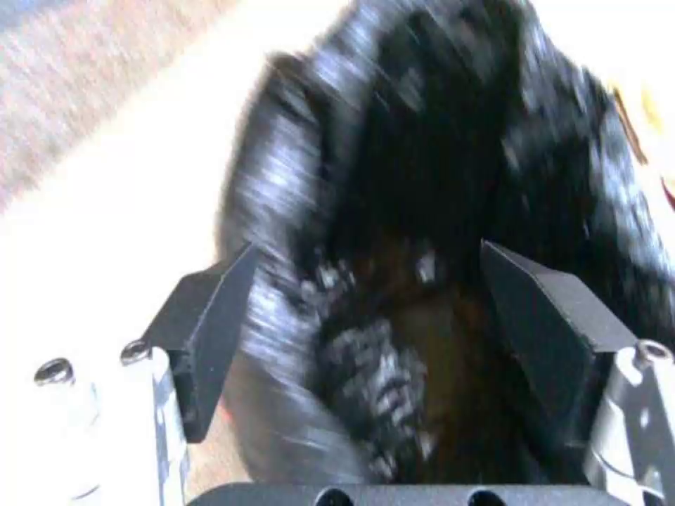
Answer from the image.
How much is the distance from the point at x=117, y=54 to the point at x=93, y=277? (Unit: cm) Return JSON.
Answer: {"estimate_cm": 21.0}
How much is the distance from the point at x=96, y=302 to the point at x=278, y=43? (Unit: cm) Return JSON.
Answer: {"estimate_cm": 34.9}
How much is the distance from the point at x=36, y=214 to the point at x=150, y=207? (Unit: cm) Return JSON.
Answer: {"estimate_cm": 10.1}
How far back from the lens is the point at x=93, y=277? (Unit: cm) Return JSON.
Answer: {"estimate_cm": 34.3}
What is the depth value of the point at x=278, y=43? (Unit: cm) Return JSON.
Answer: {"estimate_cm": 50.2}
